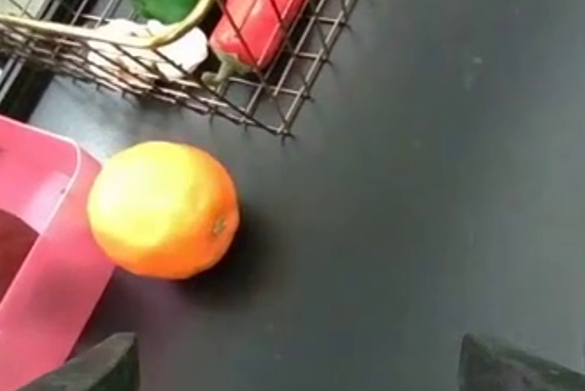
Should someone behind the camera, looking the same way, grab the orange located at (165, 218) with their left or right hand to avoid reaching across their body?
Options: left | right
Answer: left
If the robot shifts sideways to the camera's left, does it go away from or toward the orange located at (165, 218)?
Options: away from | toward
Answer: toward
